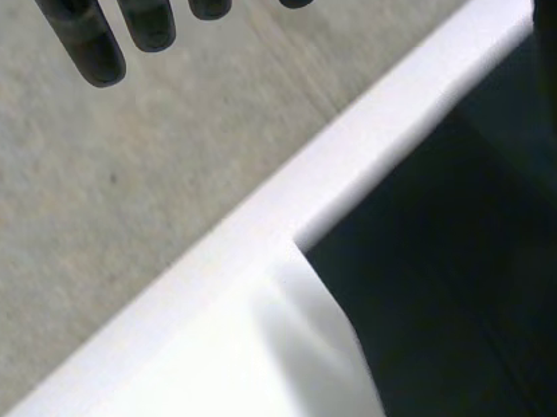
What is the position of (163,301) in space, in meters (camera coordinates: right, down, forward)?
(-0.096, 0.077, 0.446)

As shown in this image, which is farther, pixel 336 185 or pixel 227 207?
pixel 227 207

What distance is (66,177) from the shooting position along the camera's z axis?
0.49m

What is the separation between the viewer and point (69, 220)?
1.617ft

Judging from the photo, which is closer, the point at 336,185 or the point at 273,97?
the point at 336,185

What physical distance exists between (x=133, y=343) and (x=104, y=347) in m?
0.06

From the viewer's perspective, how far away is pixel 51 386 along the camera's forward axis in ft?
1.55

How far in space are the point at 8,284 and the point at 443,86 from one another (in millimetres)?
415

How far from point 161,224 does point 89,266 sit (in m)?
0.08

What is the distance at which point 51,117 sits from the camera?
0.47 metres

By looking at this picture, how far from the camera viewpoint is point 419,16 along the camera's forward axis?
546 mm

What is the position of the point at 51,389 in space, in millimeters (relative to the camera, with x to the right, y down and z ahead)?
(-194, 156, 464)

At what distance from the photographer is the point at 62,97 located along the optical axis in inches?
18.67

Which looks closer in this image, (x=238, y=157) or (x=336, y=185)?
(x=336, y=185)

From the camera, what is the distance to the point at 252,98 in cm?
51.7

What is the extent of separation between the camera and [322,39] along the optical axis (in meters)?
0.53

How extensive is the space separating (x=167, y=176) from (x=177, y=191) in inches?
0.69
